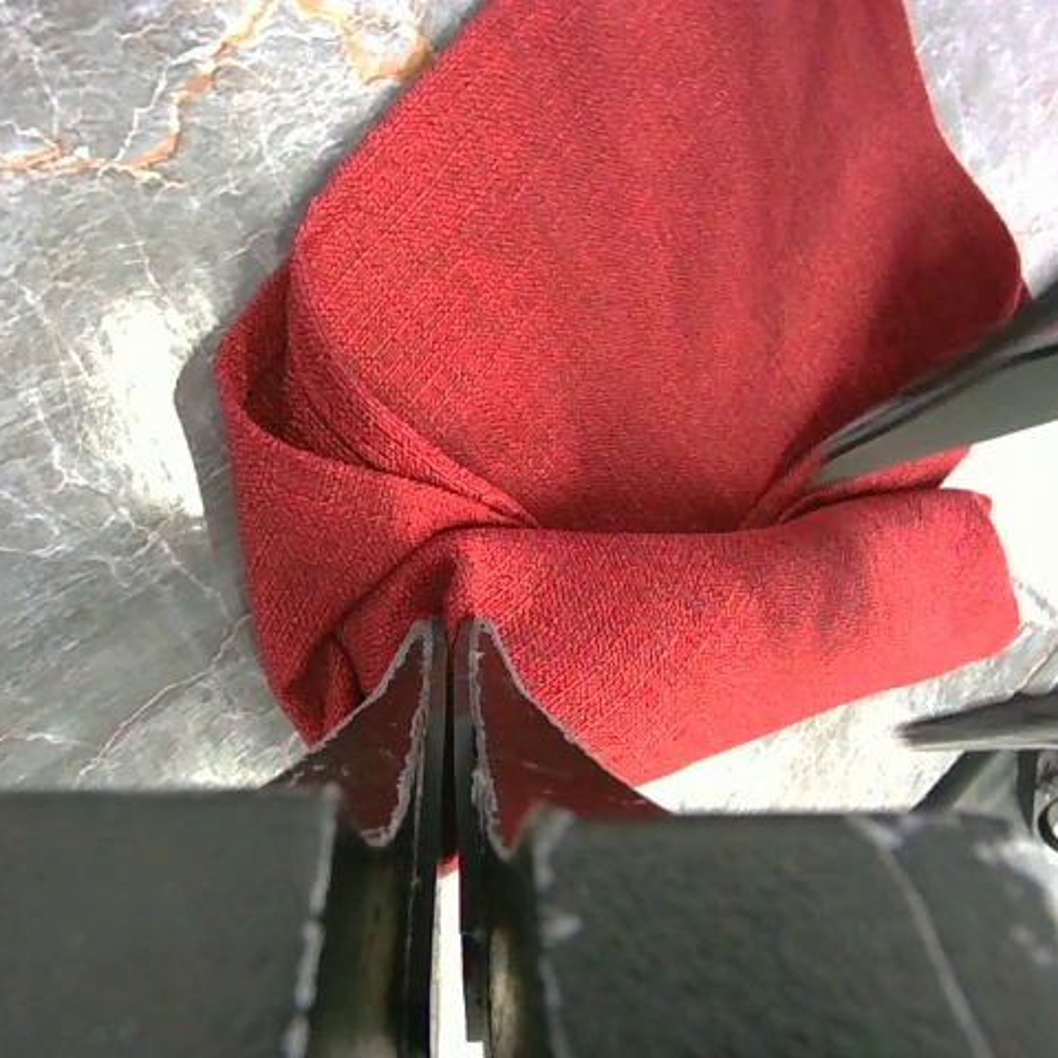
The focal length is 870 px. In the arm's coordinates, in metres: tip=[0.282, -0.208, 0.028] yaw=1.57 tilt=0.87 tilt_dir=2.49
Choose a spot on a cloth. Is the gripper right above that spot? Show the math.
Cloth: at (642, 243)
Going straight down, the gripper lands at: (390, 610)
Offset right in the picture ≈ 0.064 m
Offset up in the picture ≈ 0.070 m
Picture right, in the arm's axes = (cos(yaw), sin(yaw)) = (cos(1.57), sin(1.57)) = (0.001, 1.000)
Picture up, in the arm's axes = (-sin(yaw), cos(yaw)) = (-1.000, 0.001)
Move = offset right × picture right + offset up × picture up = 0.064 × (0.001, 1.000) + 0.070 × (-1.000, 0.001) = (-0.070, 0.064) m
Goal = tip + move = (0.282, -0.208) + (-0.070, 0.064) = (0.212, -0.144) m
Length of the move = √((-0.070)² + 0.064²) = 0.095 m
Lined up (within 0.02 m)? 0.095 ≥ 0.02, so no
